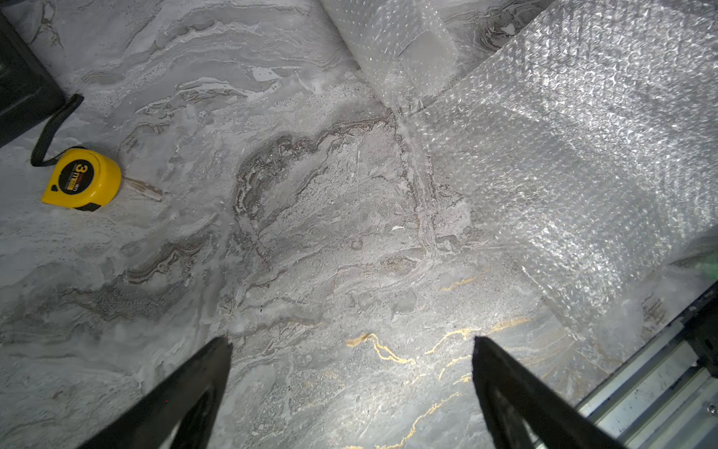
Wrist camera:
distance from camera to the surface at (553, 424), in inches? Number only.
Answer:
2.4
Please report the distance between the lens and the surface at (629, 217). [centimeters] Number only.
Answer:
30.8
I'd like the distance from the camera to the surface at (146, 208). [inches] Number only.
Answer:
10.8
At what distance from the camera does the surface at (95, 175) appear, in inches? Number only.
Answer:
10.0
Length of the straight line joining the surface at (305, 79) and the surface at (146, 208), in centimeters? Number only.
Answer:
23.2
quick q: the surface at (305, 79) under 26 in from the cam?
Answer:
yep
